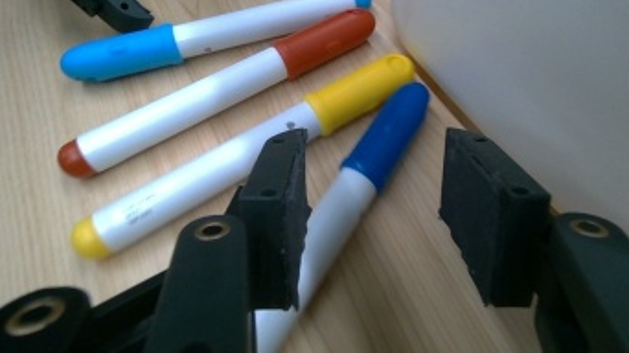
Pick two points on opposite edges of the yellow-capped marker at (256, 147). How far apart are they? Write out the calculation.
Physical size ≈ 13.6 cm
Opposite edges: (76, 248), (411, 62)
Size in the image = sqrt((411 - 76)^2 + (248 - 62)^2) = 383 px
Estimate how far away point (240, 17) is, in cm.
17.5
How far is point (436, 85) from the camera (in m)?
0.17
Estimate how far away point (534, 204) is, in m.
0.07
